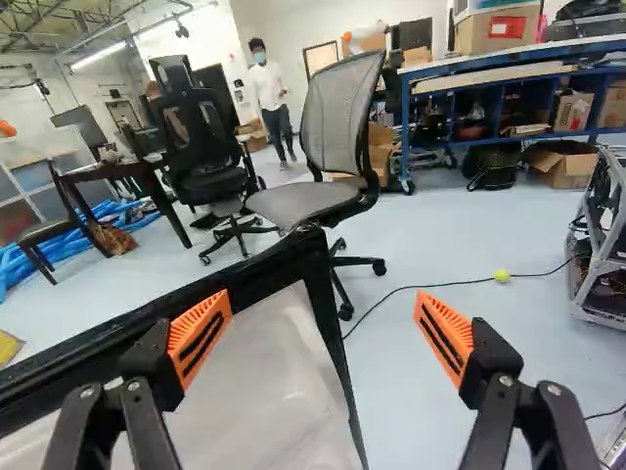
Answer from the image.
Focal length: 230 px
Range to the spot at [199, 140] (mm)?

approximately 1411 mm

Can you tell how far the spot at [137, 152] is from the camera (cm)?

approximately 162.5 cm

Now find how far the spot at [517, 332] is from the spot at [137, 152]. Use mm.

approximately 2416 mm

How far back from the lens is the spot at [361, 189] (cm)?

approximately 106.3 cm

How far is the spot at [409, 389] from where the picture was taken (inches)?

approximately 32.5 in

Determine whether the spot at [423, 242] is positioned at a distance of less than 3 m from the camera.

yes

